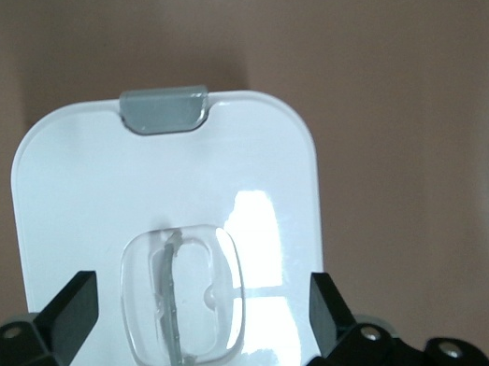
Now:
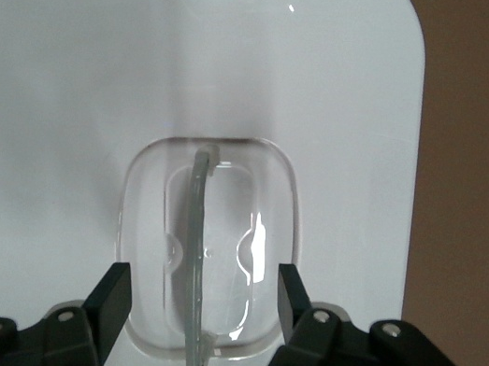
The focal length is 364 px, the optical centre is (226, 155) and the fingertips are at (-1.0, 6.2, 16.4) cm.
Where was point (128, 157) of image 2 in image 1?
[122, 247]
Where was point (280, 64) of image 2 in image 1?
[215, 174]
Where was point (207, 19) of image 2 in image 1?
[163, 153]
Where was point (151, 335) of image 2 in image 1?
[152, 362]
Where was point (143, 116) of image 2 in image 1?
[129, 220]
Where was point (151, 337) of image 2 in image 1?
[152, 363]
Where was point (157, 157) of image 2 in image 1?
[141, 244]
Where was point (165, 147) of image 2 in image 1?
[146, 238]
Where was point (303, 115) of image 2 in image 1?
[235, 204]
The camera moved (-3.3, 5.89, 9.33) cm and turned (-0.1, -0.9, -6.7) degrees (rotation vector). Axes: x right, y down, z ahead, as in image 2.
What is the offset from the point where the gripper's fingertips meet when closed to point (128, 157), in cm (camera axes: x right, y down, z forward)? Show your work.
Same point in image 1: (122, 247)
Lens distortion: small
With the camera's turn undone = (122, 247) rotated by (0.1, 0.9, 6.7) degrees = (118, 234)
Shift in y = 234 − 157 = 77 px
Pixels from centre = 234 − 155 = 79 px
Depth = (focal length × move down − pixels from centre × move ahead) ÷ shift = (364 × 5.89 − 79 × 9.33) ÷ 77 = (2143.96 − 737.07) ÷ 77 = 1406.89 ÷ 77 = 18.3 cm
Right of the camera = (x − centre x) × depth ÷ focal length = (128 − 226) × 18.3 ÷ 364 = -4.9 cm
Down from the camera = (y − centre y) × depth ÷ focal length = (157 − 155) × 18.3 ÷ 364 = 0.1 cm
Offset = (right, down, depth) − fingertips = (-4.9, 0.1, 18.3) − (-1.0, 6.2, 16.4) = (-3.9, -6.1, 1.9) cm
Between the fingers? no
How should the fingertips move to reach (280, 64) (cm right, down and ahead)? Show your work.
Same point in image 1: (215, 174)
Lens distortion: small
With the camera's turn undone = (215, 174) rotated by (0.1, 0.9, 6.7) degrees = (219, 172)
Shift in y = 172 − 64 = 108 px
Pixels from centre = 172 − 155 = 17 px
Depth = (focal length × move down − pixels from centre × move ahead) ÷ shift = (364 × 5.89 − 17 × 9.33) ÷ 108 = (2143.96 − 158.61) ÷ 108 = 1985.35 ÷ 108 = 18.4 cm
Right of the camera = (x − centre x) × depth ÷ focal length = (280 − 226) × 18.4 ÷ 364 = 2.7 cm
Down from the camera = (y − centre y) × depth ÷ focal length = (64 − 155) × 18.4 ÷ 364 = -4.6 cm
Offset = (right, down, depth) − fingertips = (2.7, -4.6, 18.4) − (-1.0, 6.2, 16.4) = (3.7, -10.8, 2.0) cm
Between the fingers? no
